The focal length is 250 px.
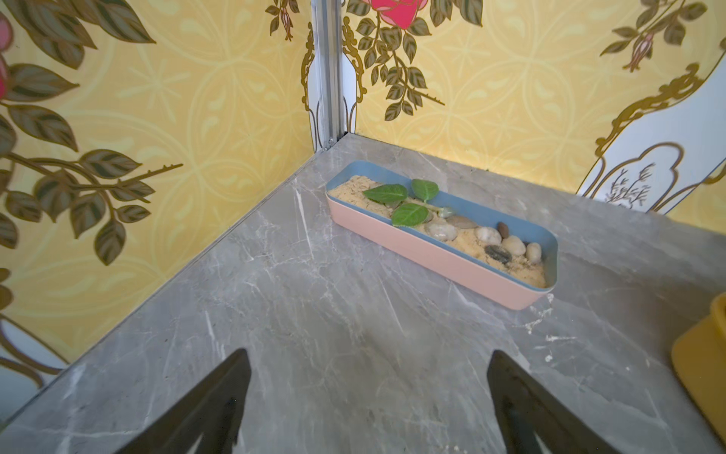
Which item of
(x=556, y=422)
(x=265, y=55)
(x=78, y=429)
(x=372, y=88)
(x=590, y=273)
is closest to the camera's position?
(x=556, y=422)

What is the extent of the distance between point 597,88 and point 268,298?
50.5 cm

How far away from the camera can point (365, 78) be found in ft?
1.594

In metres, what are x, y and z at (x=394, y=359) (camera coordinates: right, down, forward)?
(0.026, 0.116, 0.225)

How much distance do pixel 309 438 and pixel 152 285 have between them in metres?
0.260

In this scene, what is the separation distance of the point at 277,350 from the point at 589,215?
0.450 meters

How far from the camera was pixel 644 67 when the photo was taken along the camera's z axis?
1.070ft

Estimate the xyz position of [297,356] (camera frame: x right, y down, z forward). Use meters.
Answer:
(-0.059, 0.113, 0.224)

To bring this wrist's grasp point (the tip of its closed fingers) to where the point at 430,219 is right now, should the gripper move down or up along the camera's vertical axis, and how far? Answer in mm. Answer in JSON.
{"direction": "up", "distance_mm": 52}

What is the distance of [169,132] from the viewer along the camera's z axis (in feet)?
0.901

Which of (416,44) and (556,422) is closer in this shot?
(556,422)

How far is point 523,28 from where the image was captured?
35.4 centimetres

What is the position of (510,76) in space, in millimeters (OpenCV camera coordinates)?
(225, -207, 391)

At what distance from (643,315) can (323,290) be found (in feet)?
1.097

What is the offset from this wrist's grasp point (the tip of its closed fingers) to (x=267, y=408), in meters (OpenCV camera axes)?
(-0.075, 0.087, 0.102)

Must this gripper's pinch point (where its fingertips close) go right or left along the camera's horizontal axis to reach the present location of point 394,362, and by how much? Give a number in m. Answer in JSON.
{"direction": "right", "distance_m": 0.026}

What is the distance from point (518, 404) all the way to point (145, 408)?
260mm

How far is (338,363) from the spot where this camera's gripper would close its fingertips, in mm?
144

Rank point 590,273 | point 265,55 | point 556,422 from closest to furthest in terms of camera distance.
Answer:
point 556,422 < point 590,273 < point 265,55

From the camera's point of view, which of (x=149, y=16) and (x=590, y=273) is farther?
(x=590, y=273)

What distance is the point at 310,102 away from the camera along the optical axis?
484 mm

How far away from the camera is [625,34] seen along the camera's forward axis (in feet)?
1.043

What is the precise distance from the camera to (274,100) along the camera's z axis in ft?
1.305

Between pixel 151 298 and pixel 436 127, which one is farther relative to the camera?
pixel 436 127

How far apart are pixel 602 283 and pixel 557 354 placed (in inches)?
4.76

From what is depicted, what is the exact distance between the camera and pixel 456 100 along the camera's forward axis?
44.1cm

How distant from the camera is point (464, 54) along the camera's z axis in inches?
15.73
